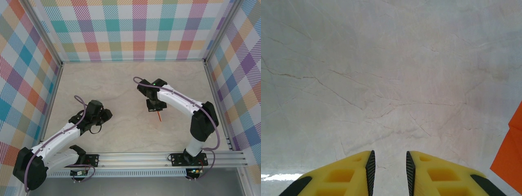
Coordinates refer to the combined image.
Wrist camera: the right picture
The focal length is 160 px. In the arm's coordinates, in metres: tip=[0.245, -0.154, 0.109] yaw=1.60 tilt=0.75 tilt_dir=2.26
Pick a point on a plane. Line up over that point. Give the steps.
Plane: at (510, 159)
Spot straight below the gripper: (337, 130)
Offset right in the image ≈ 0.287 m
Offset up in the image ≈ -0.081 m
Image right, in the arm's axes = (cos(yaw), sin(yaw)) = (cos(1.60), sin(1.60)) = (-0.029, 1.000)
Image up, in the arm's axes = (-sin(yaw), cos(yaw)) = (-1.000, -0.029)
Move = offset right × image right + offset up × image up = 0.287 × (-0.029, 1.000) + (-0.081) × (-1.000, -0.029) = (0.073, 0.289) m
Target = tip + move = (0.245, -0.154) + (0.073, 0.289) = (0.318, 0.135) m
Distance to move = √(0.073² + 0.289²) = 0.298 m
Lined up already (within 0.02 m)? 0.298 ≥ 0.02, so no
